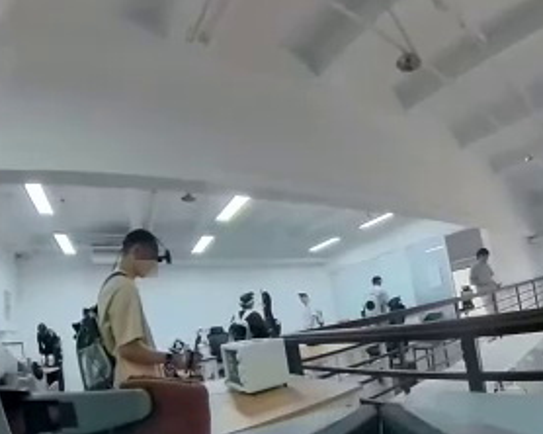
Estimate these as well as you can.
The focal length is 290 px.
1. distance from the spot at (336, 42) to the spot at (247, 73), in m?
0.95 m.
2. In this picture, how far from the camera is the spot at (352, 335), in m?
1.49 m.
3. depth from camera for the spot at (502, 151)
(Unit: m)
4.29 m.
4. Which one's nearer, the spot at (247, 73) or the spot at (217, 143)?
The spot at (217, 143).
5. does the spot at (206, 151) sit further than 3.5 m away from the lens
Nope.
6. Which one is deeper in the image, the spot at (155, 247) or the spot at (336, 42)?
The spot at (336, 42).
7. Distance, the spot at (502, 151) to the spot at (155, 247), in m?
5.64 m.
